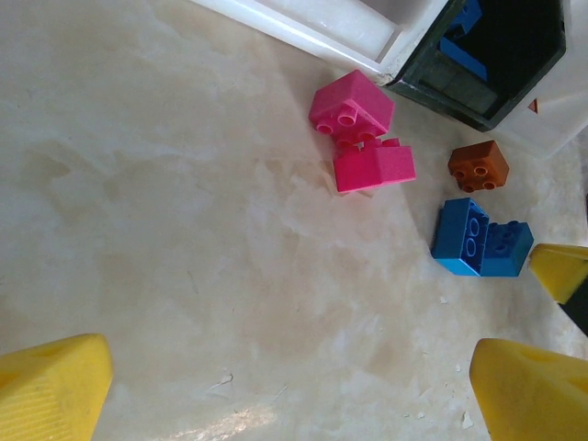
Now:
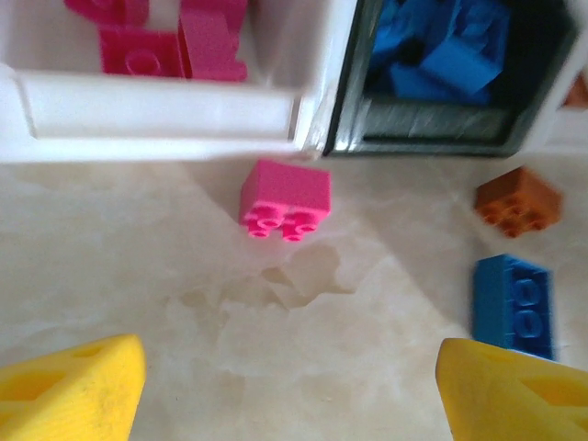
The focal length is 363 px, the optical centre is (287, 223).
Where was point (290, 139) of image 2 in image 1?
[378, 61]
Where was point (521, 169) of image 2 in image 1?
[493, 141]
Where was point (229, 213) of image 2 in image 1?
[304, 108]
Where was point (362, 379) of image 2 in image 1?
[367, 259]
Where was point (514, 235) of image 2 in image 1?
[469, 190]
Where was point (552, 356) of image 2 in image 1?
[479, 271]
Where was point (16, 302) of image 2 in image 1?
[150, 124]
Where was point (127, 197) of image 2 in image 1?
[236, 65]
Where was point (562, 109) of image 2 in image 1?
[528, 108]
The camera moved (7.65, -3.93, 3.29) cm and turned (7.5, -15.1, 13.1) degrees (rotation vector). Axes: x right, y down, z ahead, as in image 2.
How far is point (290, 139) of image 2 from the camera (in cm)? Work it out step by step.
Same point in image 1: (378, 61)
Lens distortion: small
With the camera's turn undone = (378, 61) rotated by (-7.5, 15.1, -13.1) degrees = (443, 75)
Shift in x = 443 - 290 = 153 px
Pixels from centre = 443 - 287 = 156 px
Depth = (focal length * move right - pixels from centre * move ahead) / shift = (363 * 7.65 - 156 * 3.29) / 153 = (2776.95 - 513.24) / 153 = 2263.71 / 153 = 14.8 cm
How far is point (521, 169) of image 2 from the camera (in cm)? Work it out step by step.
Same point in image 1: (493, 141)
Lens distortion: small
With the camera's turn undone = (493, 141) rotated by (-7.5, 15.1, -13.1) degrees = (609, 114)
Shift in x = 609 - 521 = 88 px
Pixels from centre = 609 - 287 = 322 px
Depth = (focal length * move right - pixels from centre * move ahead) / shift = (363 * 7.65 - 322 * 3.29) / 88 = (2776.95 - 1059.38) / 88 = 1717.57 / 88 = 19.5 cm
